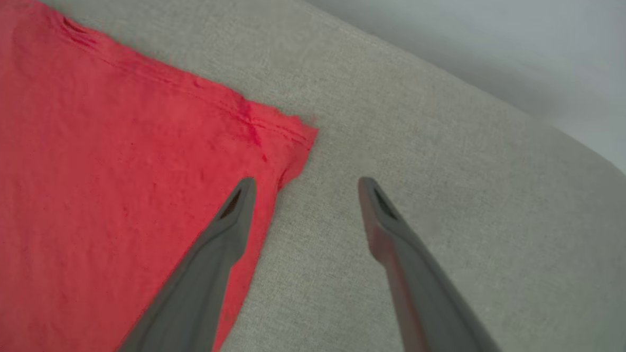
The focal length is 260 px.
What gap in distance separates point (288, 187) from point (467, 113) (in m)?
0.167

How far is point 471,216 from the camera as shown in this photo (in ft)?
0.727

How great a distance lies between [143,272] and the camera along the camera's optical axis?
19.1 cm

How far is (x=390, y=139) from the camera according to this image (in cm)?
21.4

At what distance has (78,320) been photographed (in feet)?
0.625

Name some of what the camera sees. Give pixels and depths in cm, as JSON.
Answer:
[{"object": "garment", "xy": [99, 167], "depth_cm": 18.7}, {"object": "bench", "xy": [442, 157], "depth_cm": 22.0}]

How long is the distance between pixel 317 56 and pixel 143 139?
0.498ft

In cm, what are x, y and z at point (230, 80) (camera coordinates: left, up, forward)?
(6.6, 7.6, 19.9)

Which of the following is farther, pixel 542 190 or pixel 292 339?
pixel 542 190

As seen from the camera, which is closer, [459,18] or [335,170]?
[335,170]

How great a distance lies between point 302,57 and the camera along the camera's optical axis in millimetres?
208

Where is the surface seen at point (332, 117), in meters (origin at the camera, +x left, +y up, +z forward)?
(-0.016, 0.048, 0.208)

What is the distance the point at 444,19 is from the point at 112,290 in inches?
17.67

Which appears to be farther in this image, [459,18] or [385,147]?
[459,18]

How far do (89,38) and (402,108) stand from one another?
0.259m

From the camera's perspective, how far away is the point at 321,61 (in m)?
0.210

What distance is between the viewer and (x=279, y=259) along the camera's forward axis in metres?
0.201

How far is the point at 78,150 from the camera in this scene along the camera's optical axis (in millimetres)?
185
